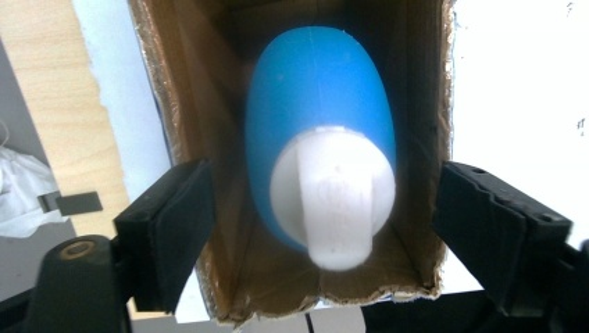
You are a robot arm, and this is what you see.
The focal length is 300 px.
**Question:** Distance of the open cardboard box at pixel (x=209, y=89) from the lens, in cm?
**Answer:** About 14.7 centimeters from the camera.

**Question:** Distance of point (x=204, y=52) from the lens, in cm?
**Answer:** About 14.9 centimeters from the camera.

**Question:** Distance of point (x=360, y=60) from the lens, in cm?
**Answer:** About 10.3 centimeters from the camera.

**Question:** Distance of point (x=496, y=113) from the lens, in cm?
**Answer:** About 26.0 centimeters from the camera.

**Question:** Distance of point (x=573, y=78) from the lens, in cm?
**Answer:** About 25.2 centimeters from the camera.

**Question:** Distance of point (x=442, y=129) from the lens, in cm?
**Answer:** About 10.3 centimeters from the camera.

